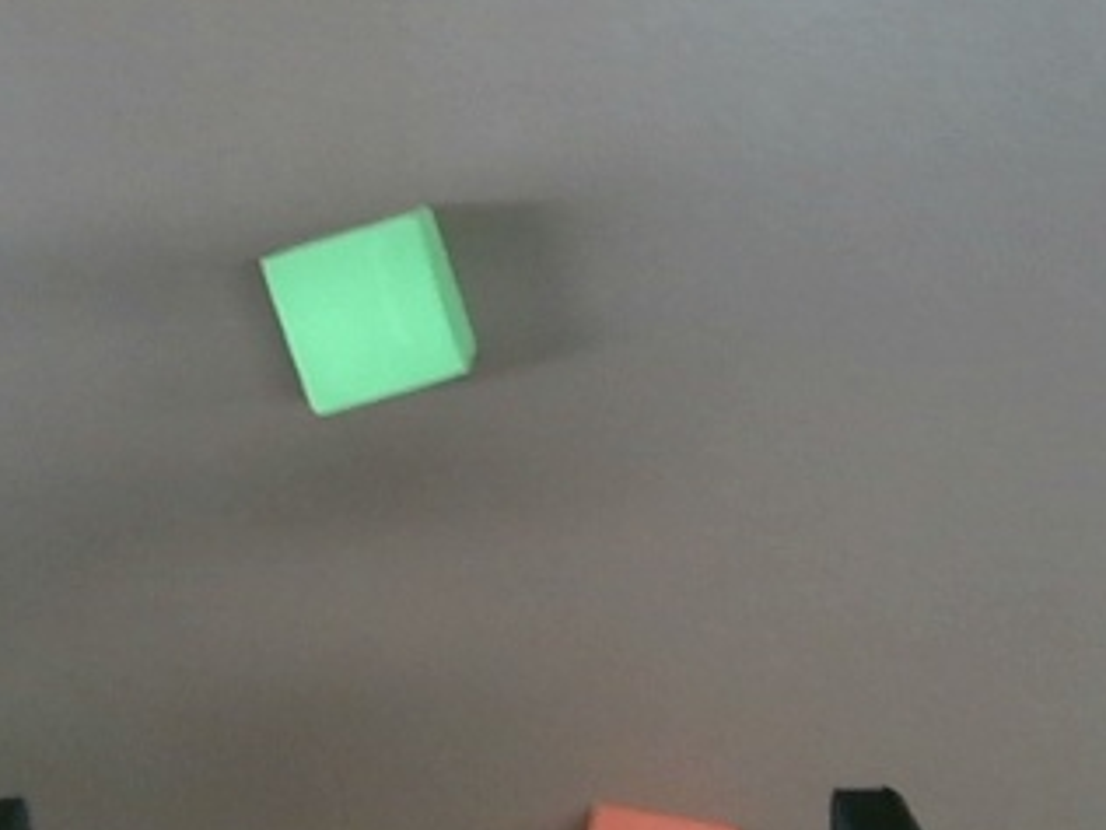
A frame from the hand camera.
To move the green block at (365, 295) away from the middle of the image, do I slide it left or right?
Left
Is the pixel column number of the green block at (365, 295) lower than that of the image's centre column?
Yes
